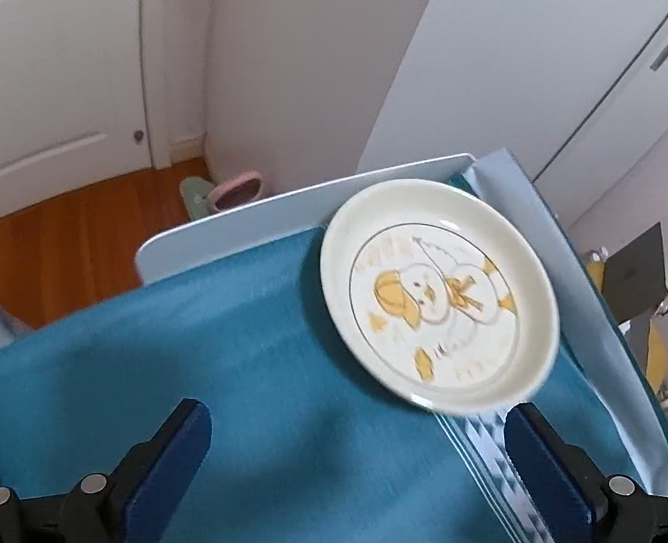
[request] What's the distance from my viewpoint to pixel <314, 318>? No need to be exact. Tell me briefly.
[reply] The depth of pixel <314, 318> is 25cm.
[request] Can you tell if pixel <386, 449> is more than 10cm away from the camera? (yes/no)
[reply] Yes.
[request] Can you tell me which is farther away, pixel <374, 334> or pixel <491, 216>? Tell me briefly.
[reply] Comparing pixel <374, 334> with pixel <491, 216>, the object at greater depth is pixel <491, 216>.
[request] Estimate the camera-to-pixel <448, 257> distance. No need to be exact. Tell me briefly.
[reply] In this image, the depth of pixel <448, 257> is roughly 29cm.
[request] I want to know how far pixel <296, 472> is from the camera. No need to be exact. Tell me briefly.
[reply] The distance between the lens and pixel <296, 472> is 20cm.
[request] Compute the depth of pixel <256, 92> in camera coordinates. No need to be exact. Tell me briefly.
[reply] Looking through the camera, pixel <256, 92> is about 71cm away.
